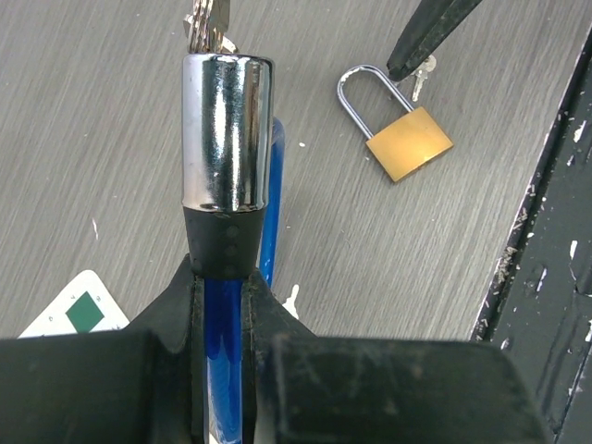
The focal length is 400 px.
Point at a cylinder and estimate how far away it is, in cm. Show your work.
Pixel: (228, 79)
Opposite edges: (227, 55), (227, 212)
Size in pixels = 212 - 55 = 157 px
Actual size: about 3.9 cm
Depth = focal length * actual size / size in pixels = 400 * 3.9 / 157 = 9.9 cm
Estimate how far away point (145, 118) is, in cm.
44.4
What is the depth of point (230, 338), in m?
0.116
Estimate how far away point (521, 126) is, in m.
0.330
